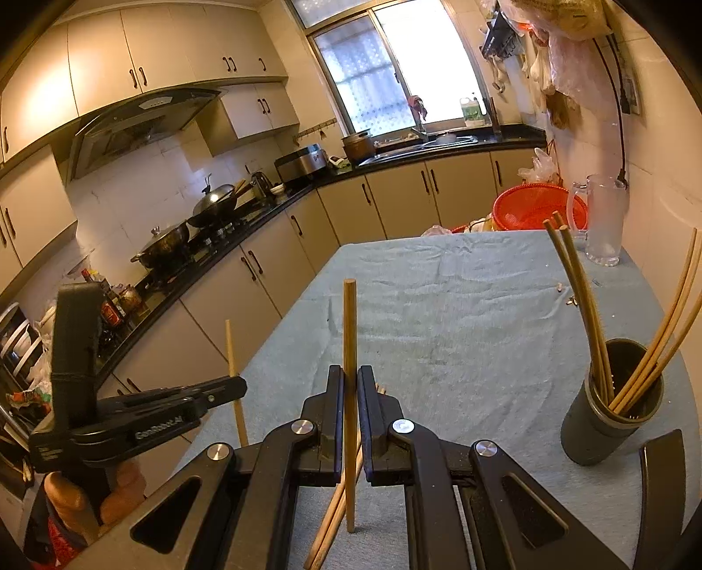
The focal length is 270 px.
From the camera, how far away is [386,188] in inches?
59.97

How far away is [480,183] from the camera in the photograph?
4.197 ft

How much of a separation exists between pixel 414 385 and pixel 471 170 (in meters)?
1.339

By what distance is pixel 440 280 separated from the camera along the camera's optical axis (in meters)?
0.463

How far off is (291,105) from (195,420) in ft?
7.849

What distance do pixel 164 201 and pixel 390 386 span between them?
1.617 m

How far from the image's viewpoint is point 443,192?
1.405 meters

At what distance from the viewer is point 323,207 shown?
5.755 ft

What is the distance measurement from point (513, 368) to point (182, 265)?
4.307ft

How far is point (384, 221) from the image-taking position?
166.7cm

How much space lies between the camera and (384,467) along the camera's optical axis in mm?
63

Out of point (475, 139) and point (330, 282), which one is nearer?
point (330, 282)

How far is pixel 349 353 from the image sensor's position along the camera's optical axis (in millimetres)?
114

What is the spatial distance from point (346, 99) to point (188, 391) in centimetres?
232.7

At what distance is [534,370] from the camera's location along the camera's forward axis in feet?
0.829

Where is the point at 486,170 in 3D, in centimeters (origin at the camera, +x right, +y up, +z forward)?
(72.2, 62.2, 122.2)

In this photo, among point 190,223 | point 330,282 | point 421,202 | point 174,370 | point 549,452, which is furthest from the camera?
point 421,202

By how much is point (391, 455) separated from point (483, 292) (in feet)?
1.266

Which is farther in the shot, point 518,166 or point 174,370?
point 518,166

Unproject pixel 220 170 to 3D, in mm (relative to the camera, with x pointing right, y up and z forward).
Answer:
(-913, 824, 1625)

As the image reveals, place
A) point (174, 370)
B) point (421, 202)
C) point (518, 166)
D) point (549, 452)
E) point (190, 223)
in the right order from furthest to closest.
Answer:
point (421, 202) → point (190, 223) → point (518, 166) → point (174, 370) → point (549, 452)

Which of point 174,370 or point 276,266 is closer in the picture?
point 174,370

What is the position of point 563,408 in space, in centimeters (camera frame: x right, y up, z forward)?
(22.9, -12.5, 19.8)
